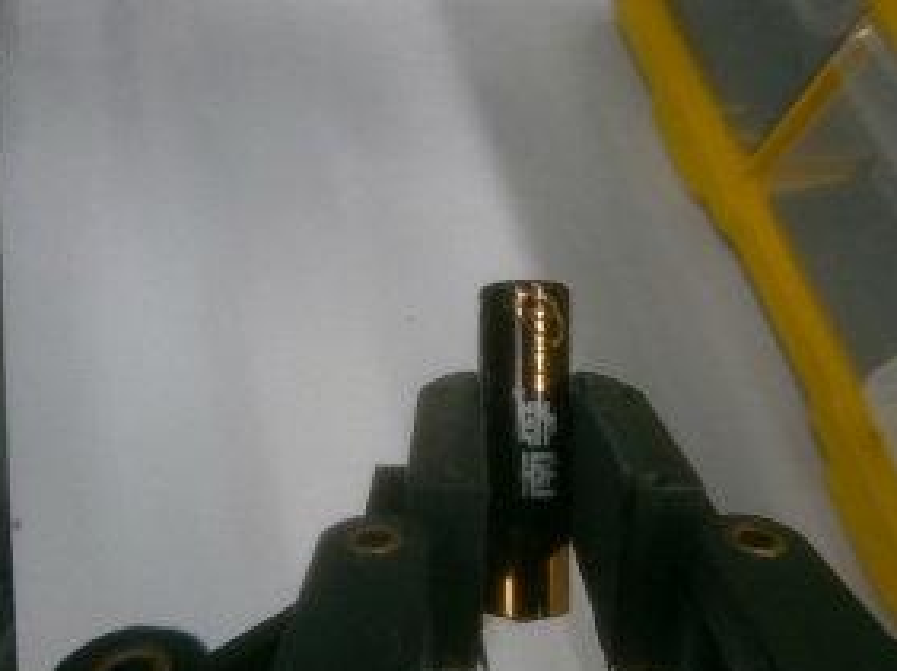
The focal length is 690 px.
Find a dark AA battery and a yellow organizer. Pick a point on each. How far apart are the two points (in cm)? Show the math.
Dark AA battery: at (523, 306), depth ≈ 10.3 cm
Yellow organizer: at (739, 166), depth ≈ 29.8 cm
Offset in the image plane ≈ 13.8 cm
Depth offset = 29.8 − 10.3 = 19.5 cm
Total distance = √(offset in the image plane² + depth offset²) = √(13.8² + 19.5²) = 23.9 cm
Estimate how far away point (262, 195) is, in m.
0.280
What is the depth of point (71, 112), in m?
0.281
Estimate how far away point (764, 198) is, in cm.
29.3
